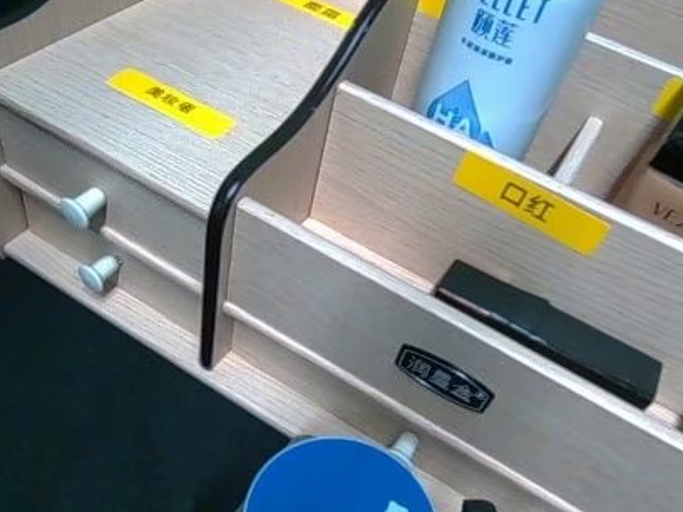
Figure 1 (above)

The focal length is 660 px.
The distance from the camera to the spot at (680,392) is 22.4cm.
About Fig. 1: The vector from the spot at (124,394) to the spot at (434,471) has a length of 11.9cm.
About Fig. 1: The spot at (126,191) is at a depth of 22.2cm.
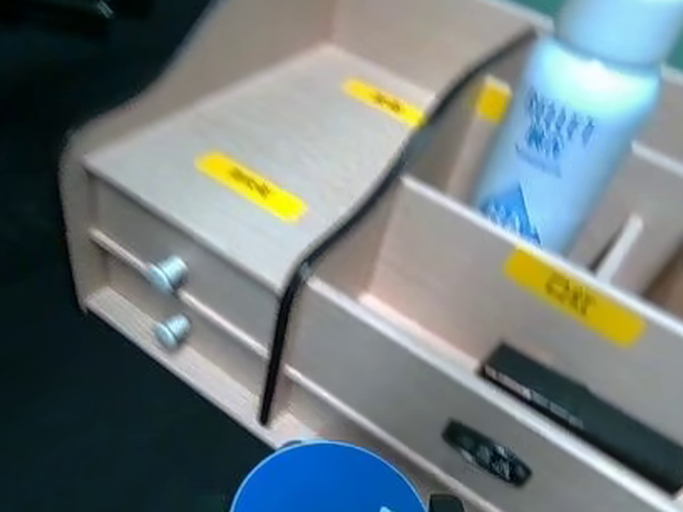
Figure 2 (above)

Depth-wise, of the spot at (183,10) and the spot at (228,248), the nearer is the spot at (228,248).
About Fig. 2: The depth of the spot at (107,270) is 30.4cm.
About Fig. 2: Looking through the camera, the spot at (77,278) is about 29.2cm away.
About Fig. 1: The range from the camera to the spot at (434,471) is 23.3cm.
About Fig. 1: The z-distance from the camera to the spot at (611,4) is 27.8cm.
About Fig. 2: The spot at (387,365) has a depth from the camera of 21.8cm.
